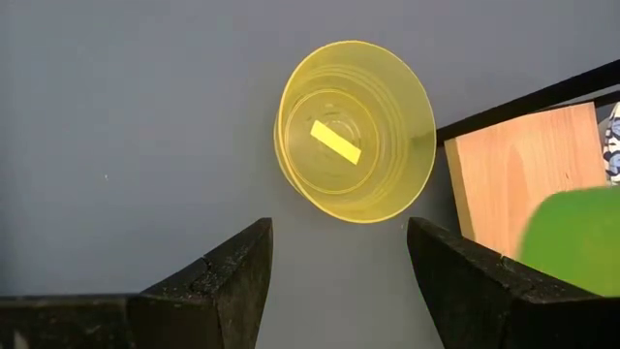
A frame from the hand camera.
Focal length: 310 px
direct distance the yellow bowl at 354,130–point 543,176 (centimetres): 19.1
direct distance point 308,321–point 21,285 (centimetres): 17.7
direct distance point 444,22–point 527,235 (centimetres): 21.6
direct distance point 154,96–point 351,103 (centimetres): 14.6
